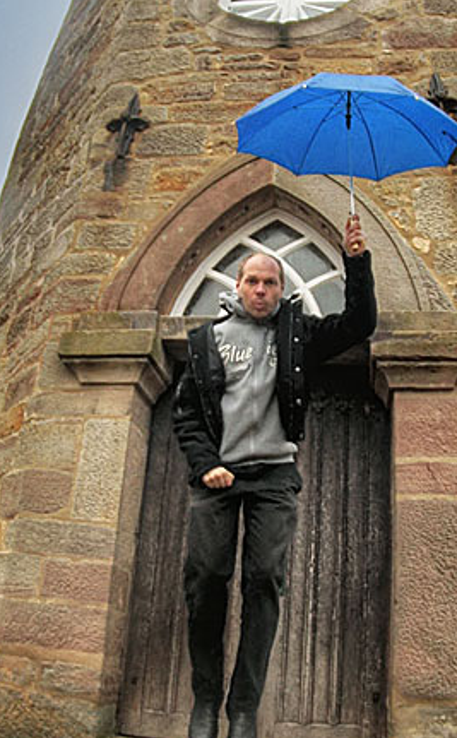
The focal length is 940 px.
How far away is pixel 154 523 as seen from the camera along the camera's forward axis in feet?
16.4

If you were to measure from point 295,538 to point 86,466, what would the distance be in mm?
1129

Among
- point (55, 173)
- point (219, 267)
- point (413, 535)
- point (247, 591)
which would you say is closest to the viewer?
point (247, 591)

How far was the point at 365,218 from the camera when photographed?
16.1ft

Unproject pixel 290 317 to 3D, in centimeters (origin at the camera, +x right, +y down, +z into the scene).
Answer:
(24, -20, 359)

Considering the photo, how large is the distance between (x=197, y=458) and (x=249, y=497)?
25 centimetres

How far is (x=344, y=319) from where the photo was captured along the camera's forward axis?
350 centimetres

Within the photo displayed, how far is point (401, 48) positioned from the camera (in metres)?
5.51

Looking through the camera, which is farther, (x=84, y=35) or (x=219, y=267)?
(x=84, y=35)

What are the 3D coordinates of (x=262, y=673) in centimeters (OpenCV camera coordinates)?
(13, 112, 361)

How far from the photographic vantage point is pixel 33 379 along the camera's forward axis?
16.7 feet

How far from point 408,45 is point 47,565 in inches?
141

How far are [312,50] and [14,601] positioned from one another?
3.51 m

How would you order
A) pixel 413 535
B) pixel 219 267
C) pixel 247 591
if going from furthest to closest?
pixel 219 267, pixel 413 535, pixel 247 591

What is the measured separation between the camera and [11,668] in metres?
4.67

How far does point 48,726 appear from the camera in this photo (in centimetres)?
450

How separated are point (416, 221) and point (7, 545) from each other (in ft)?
8.72

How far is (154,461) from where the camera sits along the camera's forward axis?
507 centimetres

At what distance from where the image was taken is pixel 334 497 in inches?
195

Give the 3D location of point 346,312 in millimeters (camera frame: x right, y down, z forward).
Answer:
(441, -213, 3483)

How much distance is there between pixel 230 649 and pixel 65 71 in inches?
184

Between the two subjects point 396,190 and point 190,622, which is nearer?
point 190,622

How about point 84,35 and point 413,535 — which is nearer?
point 413,535
